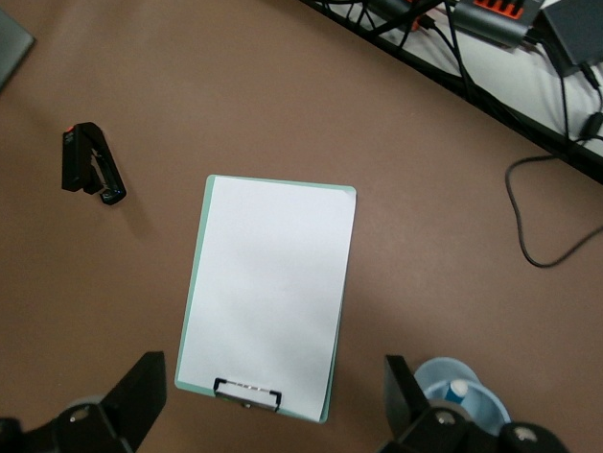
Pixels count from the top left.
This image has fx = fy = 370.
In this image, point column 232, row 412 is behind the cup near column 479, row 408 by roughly 10.7 centimetres.
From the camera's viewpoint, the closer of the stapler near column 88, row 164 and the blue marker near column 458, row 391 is the blue marker.
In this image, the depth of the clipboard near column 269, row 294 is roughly 50.4 centimetres.
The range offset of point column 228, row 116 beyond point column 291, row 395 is 7.9 centimetres.
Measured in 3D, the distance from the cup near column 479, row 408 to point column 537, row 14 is 46.7 centimetres.
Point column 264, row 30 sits 56.0 centimetres from the camera.
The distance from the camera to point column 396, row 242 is 47.4 centimetres.
